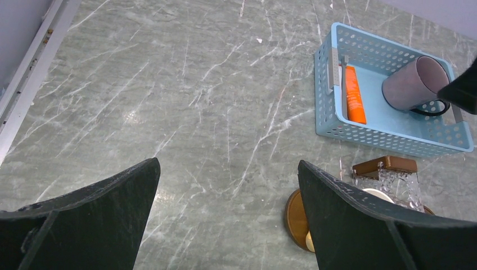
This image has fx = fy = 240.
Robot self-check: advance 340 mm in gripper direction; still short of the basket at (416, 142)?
no
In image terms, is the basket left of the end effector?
no
